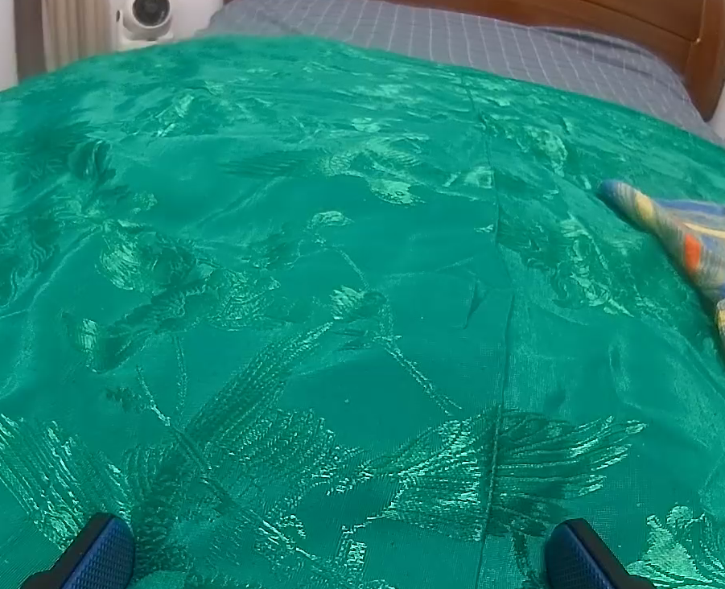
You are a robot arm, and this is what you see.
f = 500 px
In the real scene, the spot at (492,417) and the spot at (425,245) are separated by 8.5 cm, point to point.
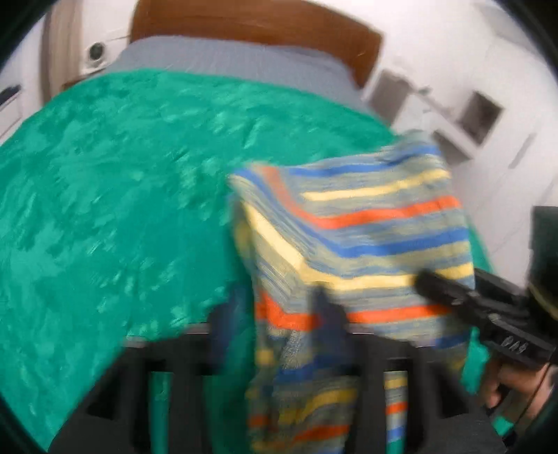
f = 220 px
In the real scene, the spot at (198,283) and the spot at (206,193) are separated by 11.0 cm, point to point.
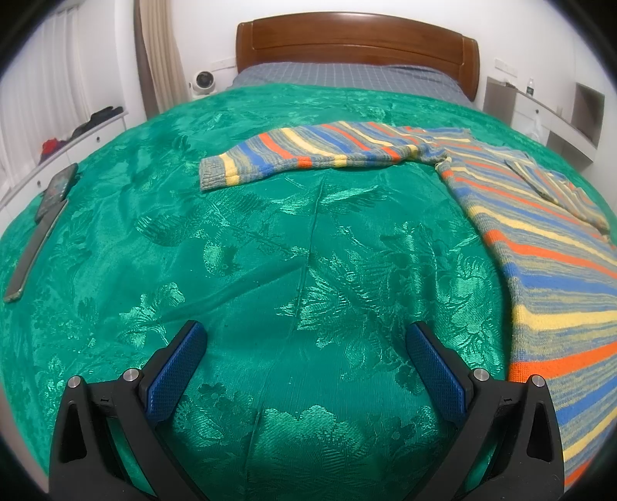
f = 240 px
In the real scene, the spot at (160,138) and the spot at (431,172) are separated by 39.4 cm, point to point.
